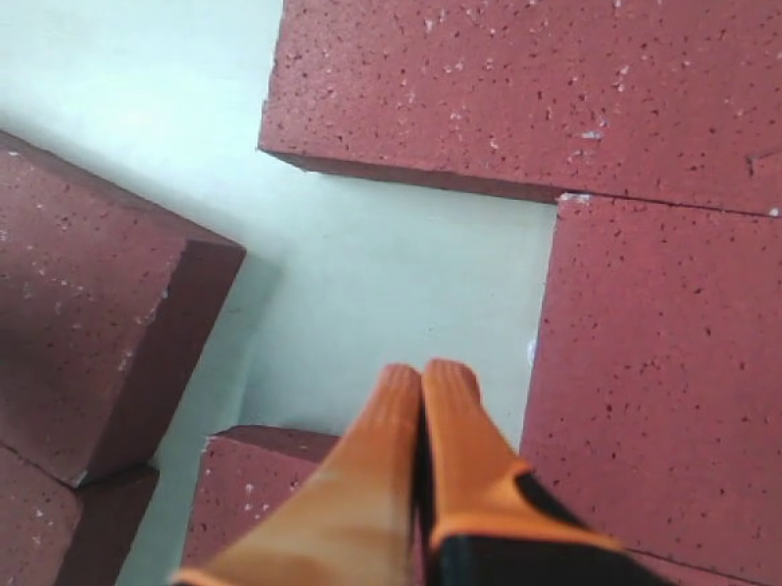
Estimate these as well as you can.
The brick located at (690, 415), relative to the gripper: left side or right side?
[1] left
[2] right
[2]
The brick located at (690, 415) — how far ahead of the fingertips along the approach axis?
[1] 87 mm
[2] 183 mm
[1]
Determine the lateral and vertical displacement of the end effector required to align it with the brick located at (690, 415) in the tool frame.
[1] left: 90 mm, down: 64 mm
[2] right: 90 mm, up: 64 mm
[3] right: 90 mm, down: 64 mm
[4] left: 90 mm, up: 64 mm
[3]
